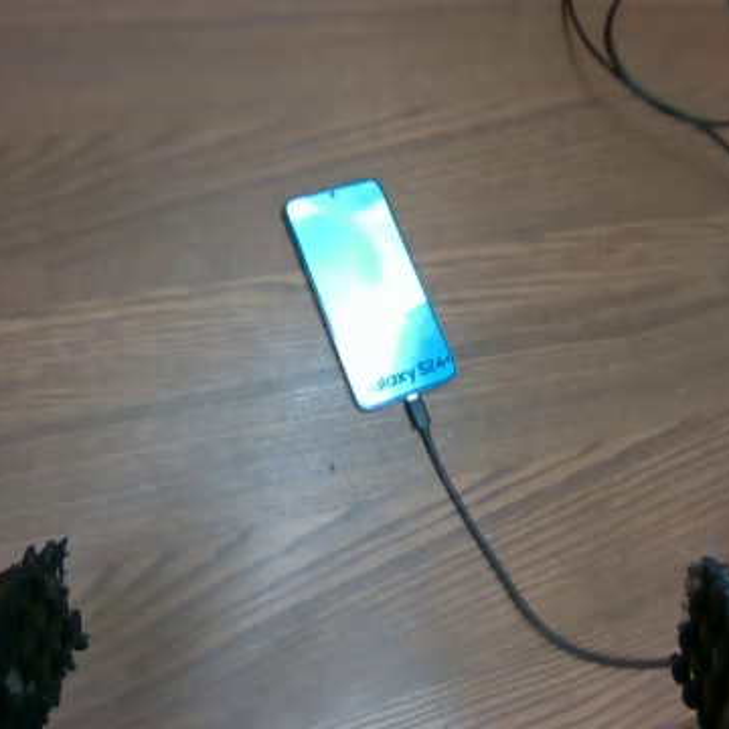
| the phone at pixel (x=375, y=310) est. width | 74 millimeters |
| the phone at pixel (x=375, y=310) real-world length | 157 millimeters |
| sensor-to-phone at pixel (x=375, y=310) distance | 456 millimeters |
